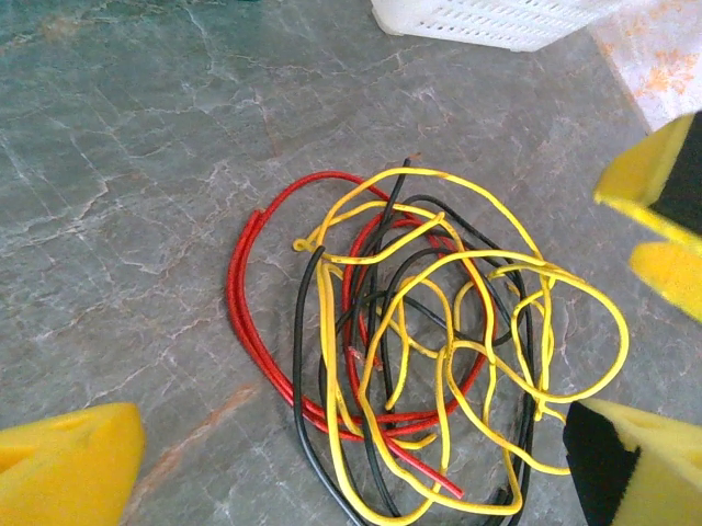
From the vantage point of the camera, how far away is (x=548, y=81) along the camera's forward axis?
40.3cm

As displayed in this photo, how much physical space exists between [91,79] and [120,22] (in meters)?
0.037

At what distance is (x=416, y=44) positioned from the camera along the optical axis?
0.310 metres

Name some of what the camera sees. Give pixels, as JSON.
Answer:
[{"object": "cables", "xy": [428, 351]}]

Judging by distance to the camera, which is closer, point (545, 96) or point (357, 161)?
point (357, 161)

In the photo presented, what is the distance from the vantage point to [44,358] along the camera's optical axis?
0.135m

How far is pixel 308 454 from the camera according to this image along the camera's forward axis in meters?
0.162

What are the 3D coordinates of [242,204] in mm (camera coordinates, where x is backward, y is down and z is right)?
(-191, -26, -45)

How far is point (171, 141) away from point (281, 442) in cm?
13.2

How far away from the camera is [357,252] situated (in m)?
0.199

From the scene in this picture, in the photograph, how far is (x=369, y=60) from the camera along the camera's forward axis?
27.5 cm

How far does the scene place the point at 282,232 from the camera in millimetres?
196

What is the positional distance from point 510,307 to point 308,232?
0.134 m

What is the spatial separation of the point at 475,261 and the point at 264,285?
0.134 meters

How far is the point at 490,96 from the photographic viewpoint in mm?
336

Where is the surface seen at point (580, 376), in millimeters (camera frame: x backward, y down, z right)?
(-268, 70, 147)

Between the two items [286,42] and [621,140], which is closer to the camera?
[286,42]

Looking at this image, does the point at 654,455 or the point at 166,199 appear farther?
the point at 166,199
